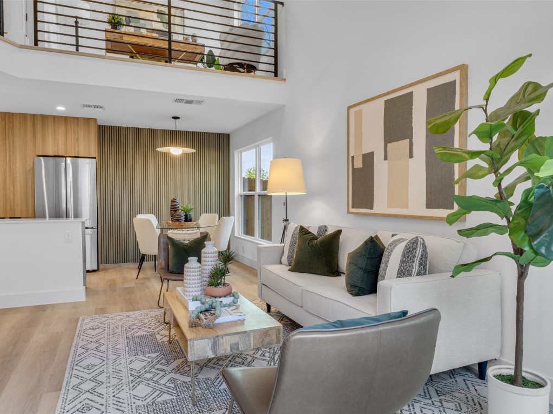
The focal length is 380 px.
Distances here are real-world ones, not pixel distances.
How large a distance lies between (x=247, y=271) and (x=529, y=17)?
15.4 feet

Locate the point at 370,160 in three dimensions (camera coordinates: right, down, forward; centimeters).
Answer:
(87, -43, 354)

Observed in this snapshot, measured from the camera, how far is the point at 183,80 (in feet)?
14.6

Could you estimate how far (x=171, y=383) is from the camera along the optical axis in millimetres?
2380

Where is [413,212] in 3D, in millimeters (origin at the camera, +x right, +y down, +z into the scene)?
(1109, 41, 3090)

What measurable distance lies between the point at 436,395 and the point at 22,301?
411 centimetres

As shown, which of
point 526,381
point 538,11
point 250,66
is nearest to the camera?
point 526,381

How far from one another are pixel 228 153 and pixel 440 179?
16.8 feet

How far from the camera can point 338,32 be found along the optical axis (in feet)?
13.1

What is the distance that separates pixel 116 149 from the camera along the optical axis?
257 inches

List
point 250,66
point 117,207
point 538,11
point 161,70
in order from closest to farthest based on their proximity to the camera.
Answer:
point 538,11 → point 161,70 → point 250,66 → point 117,207

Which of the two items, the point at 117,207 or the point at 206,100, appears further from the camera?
the point at 117,207

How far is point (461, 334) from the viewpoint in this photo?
228 centimetres

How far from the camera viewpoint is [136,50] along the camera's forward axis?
16.1ft

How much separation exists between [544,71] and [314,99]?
2507 mm

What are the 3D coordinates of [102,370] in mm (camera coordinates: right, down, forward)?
(-1187, 1119, 2530)

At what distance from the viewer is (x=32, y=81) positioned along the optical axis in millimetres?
3907

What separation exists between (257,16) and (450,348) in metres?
5.72

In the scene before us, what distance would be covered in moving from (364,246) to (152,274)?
13.4ft

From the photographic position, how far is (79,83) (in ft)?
13.1

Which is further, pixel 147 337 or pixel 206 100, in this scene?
pixel 206 100

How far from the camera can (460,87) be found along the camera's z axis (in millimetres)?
2688
